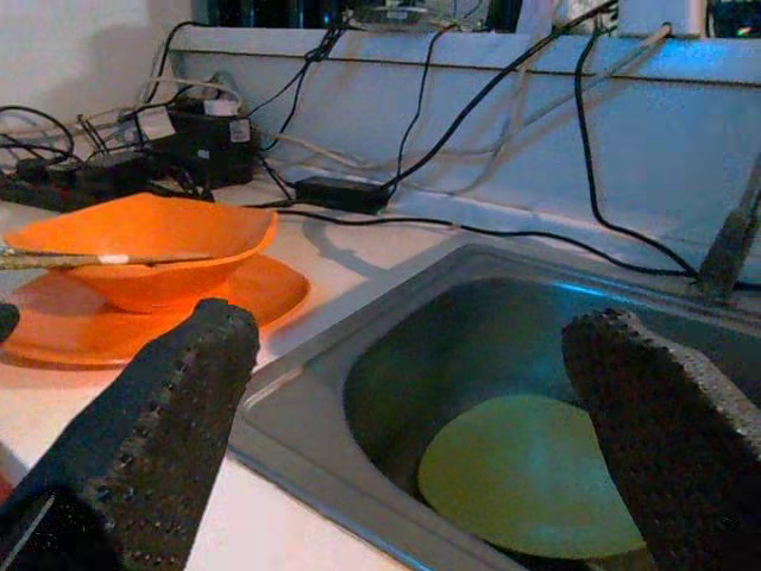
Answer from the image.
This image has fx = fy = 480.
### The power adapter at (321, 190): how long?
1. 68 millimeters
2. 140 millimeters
2.

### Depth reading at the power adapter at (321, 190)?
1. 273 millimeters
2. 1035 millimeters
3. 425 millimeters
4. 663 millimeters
4.

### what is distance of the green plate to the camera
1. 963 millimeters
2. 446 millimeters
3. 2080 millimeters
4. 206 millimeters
2.

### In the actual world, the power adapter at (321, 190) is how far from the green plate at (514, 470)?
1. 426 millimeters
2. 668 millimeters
1.

